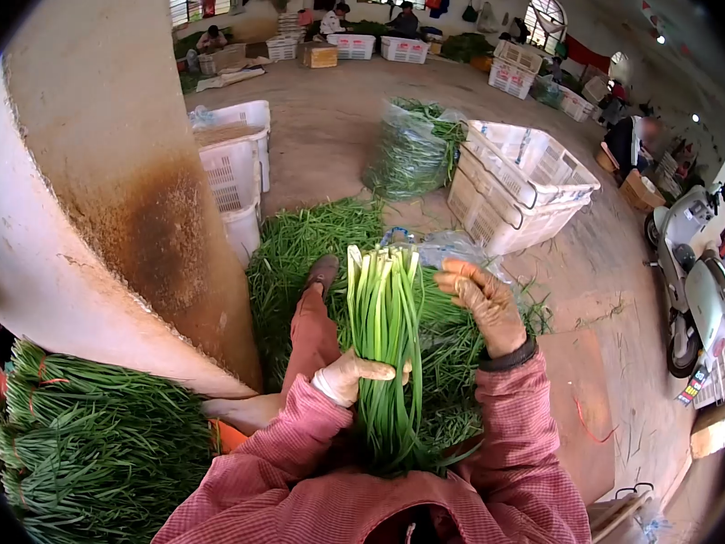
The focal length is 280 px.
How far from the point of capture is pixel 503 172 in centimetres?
88.5

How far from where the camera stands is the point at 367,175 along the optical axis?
1343 mm

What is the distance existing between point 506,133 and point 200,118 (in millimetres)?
1561

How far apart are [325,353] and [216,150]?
3.236 ft

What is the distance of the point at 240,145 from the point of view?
997mm

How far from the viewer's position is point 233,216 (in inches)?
28.83

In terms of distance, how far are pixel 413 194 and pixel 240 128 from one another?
919mm

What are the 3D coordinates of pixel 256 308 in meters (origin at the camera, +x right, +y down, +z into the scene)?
(-0.352, 0.119, 0.870)

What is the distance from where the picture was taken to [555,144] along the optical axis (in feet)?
3.854

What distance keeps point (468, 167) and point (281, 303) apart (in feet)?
3.046

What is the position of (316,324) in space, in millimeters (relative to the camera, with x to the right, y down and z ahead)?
(-88, 99, 516)

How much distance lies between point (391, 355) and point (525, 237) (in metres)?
1.086

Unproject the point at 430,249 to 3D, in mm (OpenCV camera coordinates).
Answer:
(254, -82, 1012)

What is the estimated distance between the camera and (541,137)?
3.796ft

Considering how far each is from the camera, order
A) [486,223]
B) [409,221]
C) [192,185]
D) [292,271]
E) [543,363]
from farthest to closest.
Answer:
[409,221] > [486,223] > [292,271] > [192,185] > [543,363]

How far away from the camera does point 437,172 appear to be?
122.0 centimetres

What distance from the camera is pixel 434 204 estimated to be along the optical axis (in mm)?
1351

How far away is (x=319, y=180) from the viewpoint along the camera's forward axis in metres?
1.354

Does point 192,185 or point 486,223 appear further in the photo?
point 486,223

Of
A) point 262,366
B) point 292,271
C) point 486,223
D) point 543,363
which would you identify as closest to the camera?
point 543,363

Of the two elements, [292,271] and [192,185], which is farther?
[292,271]

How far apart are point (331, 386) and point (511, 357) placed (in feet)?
0.696
